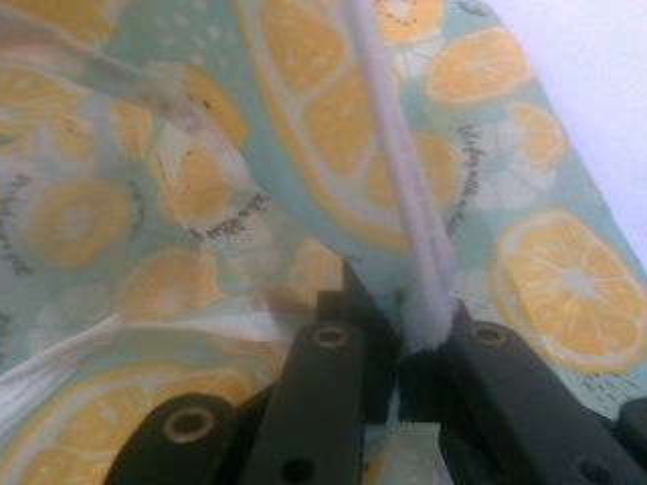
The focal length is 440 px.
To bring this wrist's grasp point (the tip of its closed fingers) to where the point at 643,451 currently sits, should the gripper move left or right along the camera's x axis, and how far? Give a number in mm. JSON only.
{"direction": "right", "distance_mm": 28}

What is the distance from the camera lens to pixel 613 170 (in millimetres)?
162

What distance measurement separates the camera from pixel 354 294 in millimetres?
95

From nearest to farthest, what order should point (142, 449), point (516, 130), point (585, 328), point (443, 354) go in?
point (142, 449) → point (443, 354) → point (585, 328) → point (516, 130)

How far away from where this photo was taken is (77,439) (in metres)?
0.138

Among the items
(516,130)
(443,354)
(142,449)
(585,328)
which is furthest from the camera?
(516,130)

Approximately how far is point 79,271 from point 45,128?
6.2 cm

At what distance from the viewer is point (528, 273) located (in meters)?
0.149

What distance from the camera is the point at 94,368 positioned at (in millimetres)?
159

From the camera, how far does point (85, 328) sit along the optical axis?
17.0cm

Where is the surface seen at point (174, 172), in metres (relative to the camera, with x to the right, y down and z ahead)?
(-0.056, -0.027, 0.169)

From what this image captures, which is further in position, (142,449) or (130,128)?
(130,128)

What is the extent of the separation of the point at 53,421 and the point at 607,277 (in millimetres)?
185

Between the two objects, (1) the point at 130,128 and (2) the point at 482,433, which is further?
(1) the point at 130,128

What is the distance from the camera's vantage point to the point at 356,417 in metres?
0.058

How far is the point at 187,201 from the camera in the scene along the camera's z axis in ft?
0.547

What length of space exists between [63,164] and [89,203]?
2.0 cm

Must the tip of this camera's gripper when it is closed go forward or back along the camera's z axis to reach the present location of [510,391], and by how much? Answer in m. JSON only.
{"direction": "back", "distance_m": 0.049}

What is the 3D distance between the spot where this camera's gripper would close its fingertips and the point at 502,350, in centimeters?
4.4

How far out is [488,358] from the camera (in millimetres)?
70

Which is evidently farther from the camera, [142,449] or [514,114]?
[514,114]

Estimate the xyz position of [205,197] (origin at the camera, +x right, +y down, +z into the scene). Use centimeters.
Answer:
(-4.3, -1.7, 16.4)

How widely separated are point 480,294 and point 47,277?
0.545 ft

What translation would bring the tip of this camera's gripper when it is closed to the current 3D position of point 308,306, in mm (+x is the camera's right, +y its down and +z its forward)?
(-18, 13, 25)

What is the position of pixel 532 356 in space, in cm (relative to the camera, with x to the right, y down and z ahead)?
(3.4, 1.9, 7.1)

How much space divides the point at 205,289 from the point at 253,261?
0.024 meters

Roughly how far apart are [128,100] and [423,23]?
0.138 meters
